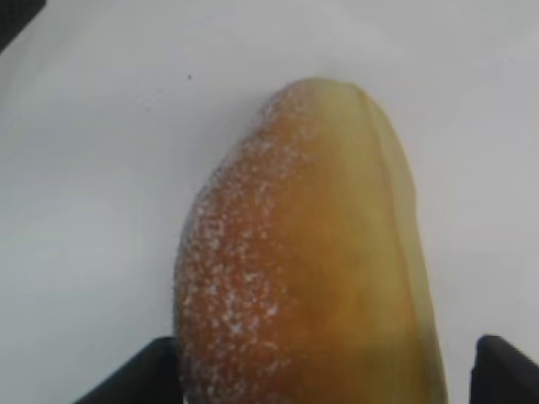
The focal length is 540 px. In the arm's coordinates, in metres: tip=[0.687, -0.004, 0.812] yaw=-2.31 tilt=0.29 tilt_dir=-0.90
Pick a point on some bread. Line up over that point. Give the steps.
Bread: at (311, 360)
Spot straight below the gripper: (328, 376)
Offset right in the picture ≈ -0.005 m
Offset up in the picture ≈ 0.008 m
Picture right, in the arm's axes = (cos(yaw), sin(yaw)) = (cos(-2.31), sin(-2.31)) = (-0.674, -0.739)
Picture up, in the arm's axes = (-sin(yaw), cos(yaw)) = (0.739, -0.674)
Move = offset right × picture right + offset up × picture up = -0.005 × (-0.674, -0.739) + 0.008 × (0.739, -0.674) = (0.009, -0.002) m
New position = tip + move = (0.687, -0.004) + (0.009, -0.002) = (0.696, -0.006) m
Length of the move = √(0.009² + (-0.002)²) = 0.009 m
Lined up before the move (within 0.02 m)? 0.009 < 0.02, so yes
